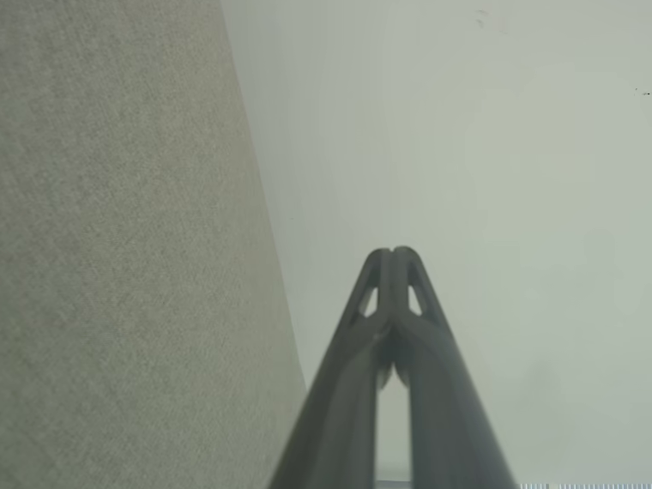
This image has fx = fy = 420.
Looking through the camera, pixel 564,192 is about 61.7 cm away.
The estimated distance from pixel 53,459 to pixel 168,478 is 9.0 cm.
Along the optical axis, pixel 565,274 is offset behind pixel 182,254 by 44.0 cm.
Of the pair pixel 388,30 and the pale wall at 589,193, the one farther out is the pale wall at 589,193.
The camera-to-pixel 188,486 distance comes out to 28.0 cm.
